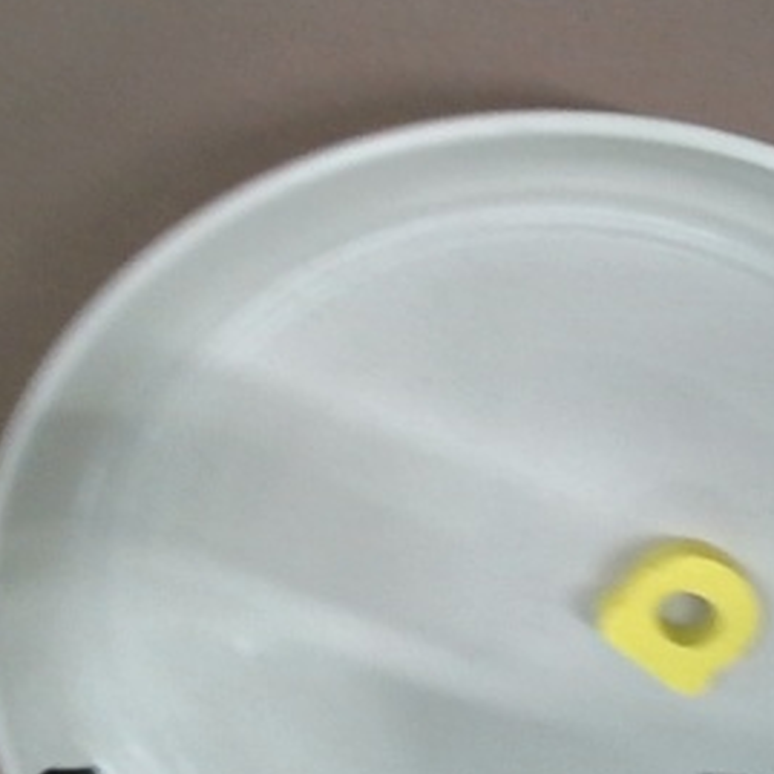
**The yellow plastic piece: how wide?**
26 mm

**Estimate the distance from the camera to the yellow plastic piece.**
202 mm

